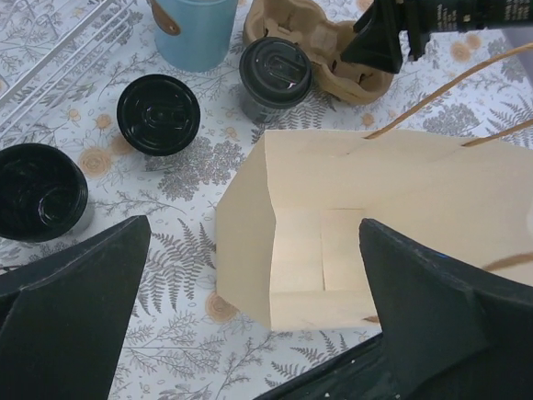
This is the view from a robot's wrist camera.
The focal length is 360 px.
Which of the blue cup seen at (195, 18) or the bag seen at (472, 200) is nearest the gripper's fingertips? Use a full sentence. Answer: Of the blue cup seen at (195, 18) and the bag seen at (472, 200), the one with less distance to the fingertips is the bag.
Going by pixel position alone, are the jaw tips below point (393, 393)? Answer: No.
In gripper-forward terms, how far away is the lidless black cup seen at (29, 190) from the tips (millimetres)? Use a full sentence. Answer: Projected onto the approach axis, the distance from the fingertips to the lidless black cup seen at (29, 190) comes to 150 mm.
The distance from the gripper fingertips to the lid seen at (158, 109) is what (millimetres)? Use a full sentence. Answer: Measured from the fingertips, the lid seen at (158, 109) is 298 mm away.
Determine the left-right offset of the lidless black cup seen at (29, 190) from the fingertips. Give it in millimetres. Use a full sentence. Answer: In the left-right direction, the lidless black cup seen at (29, 190) is displaced from the claw by 238 mm left.
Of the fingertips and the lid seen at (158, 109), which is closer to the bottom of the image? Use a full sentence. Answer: The fingertips are closer to the bottom edge than the lid seen at (158, 109).
